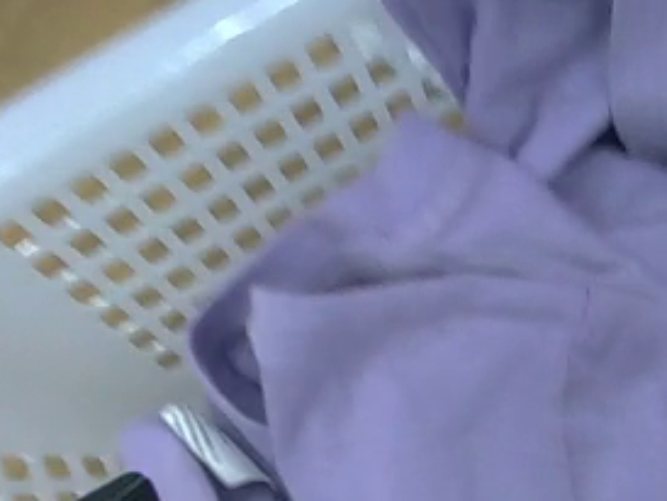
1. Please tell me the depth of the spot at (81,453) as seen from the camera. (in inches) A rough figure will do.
10 in
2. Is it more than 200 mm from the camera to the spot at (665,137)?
Yep
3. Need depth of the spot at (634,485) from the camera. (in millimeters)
228 mm
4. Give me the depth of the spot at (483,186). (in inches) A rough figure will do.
10 in
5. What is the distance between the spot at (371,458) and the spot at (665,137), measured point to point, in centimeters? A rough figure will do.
11 cm
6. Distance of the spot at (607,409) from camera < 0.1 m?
Nope
